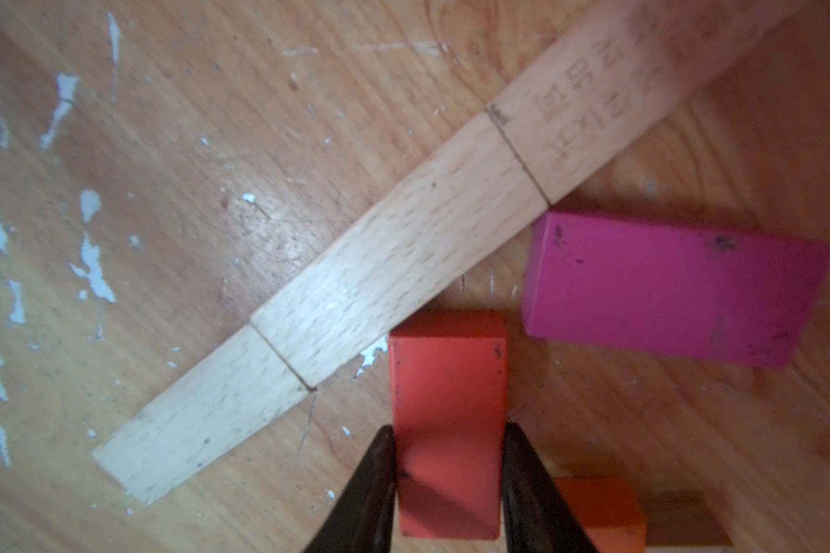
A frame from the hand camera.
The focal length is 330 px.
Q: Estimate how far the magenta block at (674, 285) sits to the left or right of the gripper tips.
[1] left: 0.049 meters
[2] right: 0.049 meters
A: [2] right: 0.049 meters
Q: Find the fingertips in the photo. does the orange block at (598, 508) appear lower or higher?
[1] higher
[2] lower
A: [2] lower
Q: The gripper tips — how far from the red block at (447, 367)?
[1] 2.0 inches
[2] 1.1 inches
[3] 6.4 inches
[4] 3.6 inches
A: [2] 1.1 inches
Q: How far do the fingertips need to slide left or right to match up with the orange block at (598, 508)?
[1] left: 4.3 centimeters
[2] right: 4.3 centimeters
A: [2] right: 4.3 centimeters
